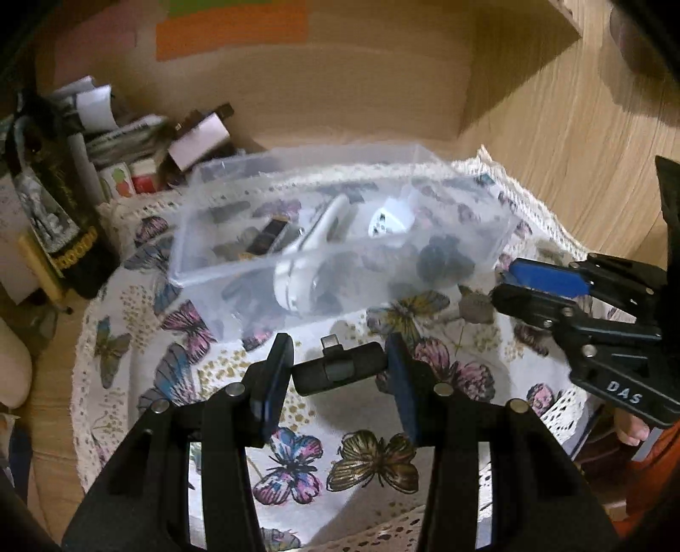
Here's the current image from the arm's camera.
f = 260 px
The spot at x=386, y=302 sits 8 inches from the camera.
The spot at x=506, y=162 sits 14 inches from the camera.
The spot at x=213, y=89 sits 10 inches from the camera.
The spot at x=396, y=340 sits 4 inches from the camera.
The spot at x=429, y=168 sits 11 inches from the camera.
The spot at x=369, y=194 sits 13 inches from the camera.
